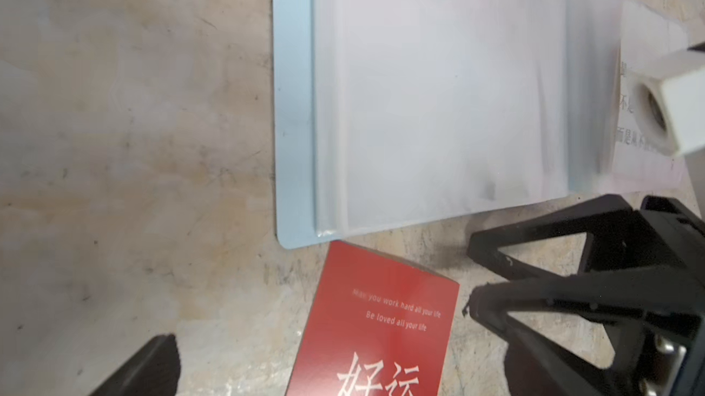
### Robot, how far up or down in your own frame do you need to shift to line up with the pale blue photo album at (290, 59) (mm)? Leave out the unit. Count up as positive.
53

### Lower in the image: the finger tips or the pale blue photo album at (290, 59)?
The finger tips

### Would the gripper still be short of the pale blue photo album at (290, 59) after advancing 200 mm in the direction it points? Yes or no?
No

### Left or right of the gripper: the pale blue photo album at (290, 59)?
left

